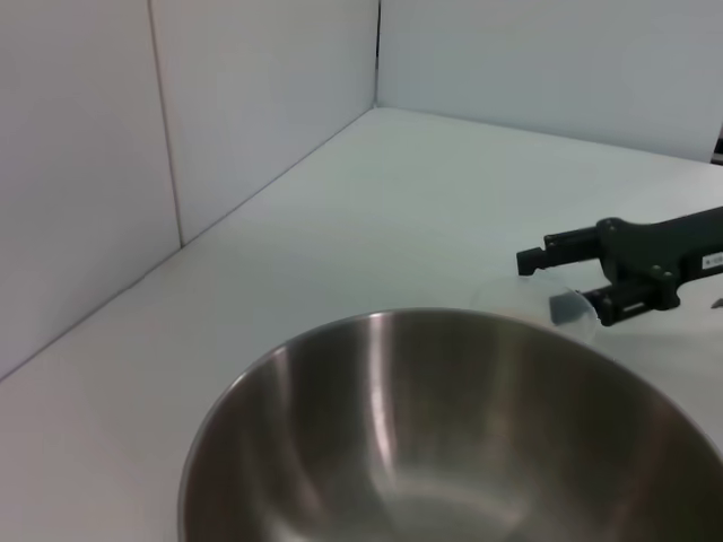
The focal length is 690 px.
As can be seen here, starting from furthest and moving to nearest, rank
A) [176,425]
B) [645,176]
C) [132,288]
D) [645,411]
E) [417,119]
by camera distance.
1. [417,119]
2. [645,176]
3. [132,288]
4. [176,425]
5. [645,411]

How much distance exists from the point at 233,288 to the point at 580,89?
1.539 ft

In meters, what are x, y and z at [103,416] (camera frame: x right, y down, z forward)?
(-0.153, 0.087, 0.423)

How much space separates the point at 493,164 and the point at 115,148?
16.00 inches

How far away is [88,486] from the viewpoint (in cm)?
38.0

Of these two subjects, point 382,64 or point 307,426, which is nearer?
point 307,426

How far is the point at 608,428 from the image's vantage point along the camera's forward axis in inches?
13.68

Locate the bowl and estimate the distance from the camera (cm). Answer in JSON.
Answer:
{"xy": [452, 453], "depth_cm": 38.5}

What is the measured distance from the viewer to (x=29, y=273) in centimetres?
44.3

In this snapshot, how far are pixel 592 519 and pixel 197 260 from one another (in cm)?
36.0

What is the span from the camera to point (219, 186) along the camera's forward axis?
2.004 ft

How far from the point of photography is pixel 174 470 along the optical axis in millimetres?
390

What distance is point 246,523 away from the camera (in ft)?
1.03

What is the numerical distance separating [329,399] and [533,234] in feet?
1.06

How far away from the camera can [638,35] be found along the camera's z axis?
0.72 metres

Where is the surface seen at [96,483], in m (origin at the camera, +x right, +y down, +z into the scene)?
(-0.141, 0.115, 0.380)

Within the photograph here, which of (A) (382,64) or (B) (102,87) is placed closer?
(B) (102,87)

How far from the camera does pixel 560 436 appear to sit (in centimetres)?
36.5
